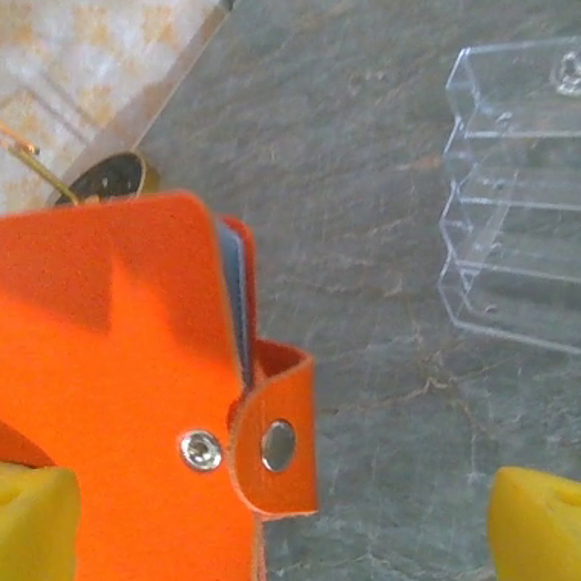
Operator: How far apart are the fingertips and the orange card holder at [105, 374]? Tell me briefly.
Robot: 2.0 inches away.
